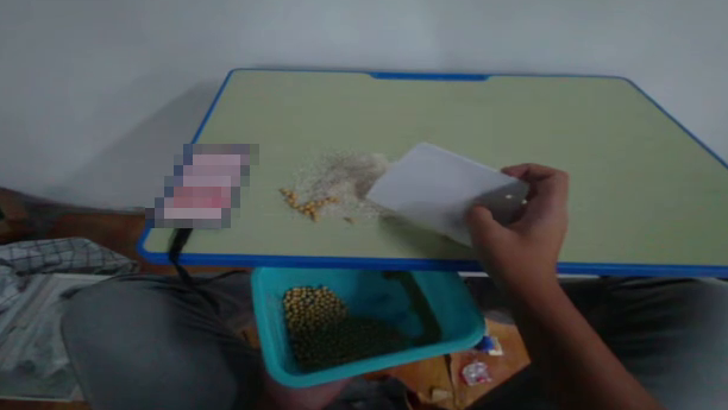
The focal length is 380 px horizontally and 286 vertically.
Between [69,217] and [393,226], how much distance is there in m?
1.288

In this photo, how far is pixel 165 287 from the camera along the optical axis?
1.559 feet

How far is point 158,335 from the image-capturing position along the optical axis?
0.408m

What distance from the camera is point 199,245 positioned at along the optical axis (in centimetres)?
33.6

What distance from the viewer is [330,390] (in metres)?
0.386

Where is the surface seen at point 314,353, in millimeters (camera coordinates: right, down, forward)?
(-50, 198, 380)

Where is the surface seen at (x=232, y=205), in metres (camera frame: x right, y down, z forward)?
(-0.132, 0.000, 0.365)

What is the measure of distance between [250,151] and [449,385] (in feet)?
2.753

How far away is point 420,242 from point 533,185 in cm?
11.8

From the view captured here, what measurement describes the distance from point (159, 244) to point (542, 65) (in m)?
0.586

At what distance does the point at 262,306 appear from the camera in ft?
1.079

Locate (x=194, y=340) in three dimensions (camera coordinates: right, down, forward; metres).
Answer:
(-0.193, 0.205, 0.421)

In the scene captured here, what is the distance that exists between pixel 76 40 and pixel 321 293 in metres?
0.789

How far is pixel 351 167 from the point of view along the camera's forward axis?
412 mm

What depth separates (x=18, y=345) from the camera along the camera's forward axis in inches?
30.10

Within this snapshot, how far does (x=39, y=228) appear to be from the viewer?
105.7 cm

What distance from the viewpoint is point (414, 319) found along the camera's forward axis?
1.359ft

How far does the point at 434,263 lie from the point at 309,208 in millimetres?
138
